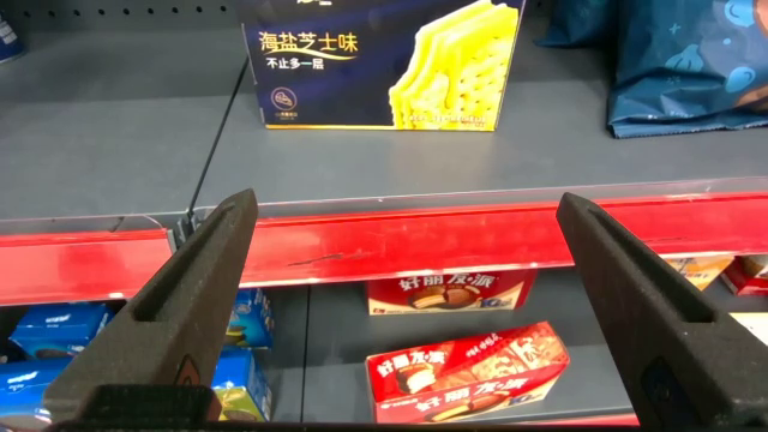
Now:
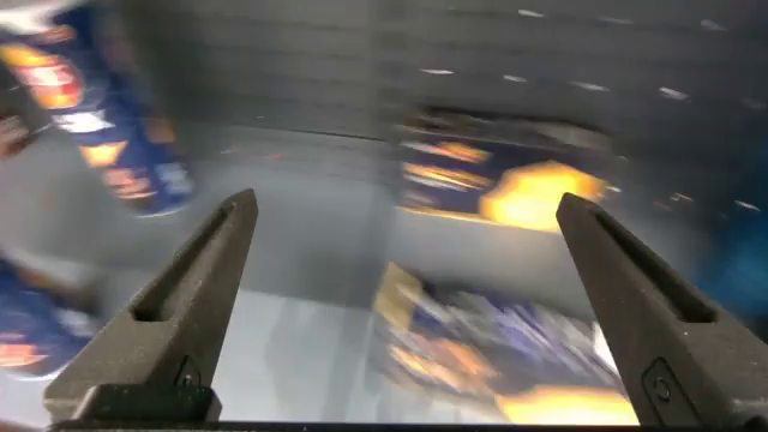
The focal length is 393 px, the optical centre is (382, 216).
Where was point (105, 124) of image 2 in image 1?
out of view
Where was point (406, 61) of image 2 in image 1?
out of view
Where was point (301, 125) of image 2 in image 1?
out of view
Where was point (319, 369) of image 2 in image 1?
[200, 139]
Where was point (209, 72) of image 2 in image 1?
out of view
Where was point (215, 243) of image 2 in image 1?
on the gripper
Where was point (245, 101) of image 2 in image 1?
out of view
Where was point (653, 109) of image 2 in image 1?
out of view
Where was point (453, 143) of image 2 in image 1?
out of view
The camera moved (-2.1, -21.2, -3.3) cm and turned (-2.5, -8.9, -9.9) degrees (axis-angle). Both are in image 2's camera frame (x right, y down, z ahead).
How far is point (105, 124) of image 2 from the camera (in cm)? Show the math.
Same point in image 1: out of view, so can't triangulate
Depth by eye ≈ 34.5 cm
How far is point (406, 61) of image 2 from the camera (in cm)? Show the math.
Same point in image 1: out of view, so can't triangulate
Depth by eye ≈ 35.1 cm
